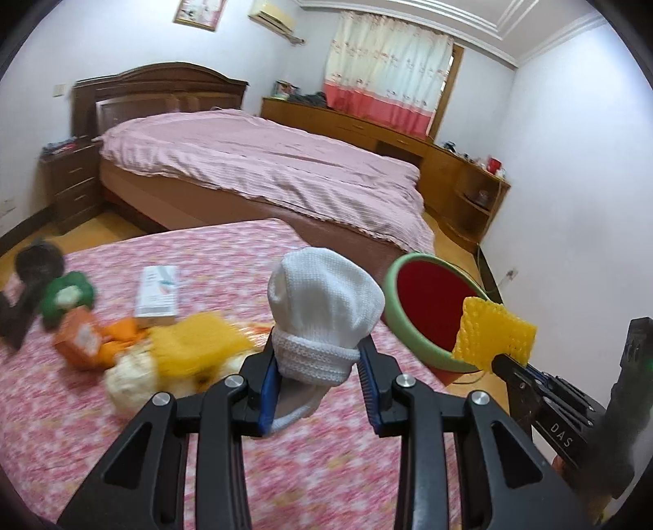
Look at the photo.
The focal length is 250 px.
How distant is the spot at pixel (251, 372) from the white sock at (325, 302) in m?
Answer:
0.04
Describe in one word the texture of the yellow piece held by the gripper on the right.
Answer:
Bumpy
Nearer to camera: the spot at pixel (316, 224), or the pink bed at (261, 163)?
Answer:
spot at pixel (316, 224)
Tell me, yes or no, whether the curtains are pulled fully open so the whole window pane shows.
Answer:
No, they cover the window.
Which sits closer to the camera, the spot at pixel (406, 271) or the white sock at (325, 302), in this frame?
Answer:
white sock at (325, 302)
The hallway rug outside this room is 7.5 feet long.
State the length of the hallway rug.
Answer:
7.5 feet
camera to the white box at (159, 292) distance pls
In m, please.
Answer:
0.24
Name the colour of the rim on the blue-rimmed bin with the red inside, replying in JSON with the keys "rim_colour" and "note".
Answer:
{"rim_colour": "green", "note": "The bin's rim is green, not blue."}
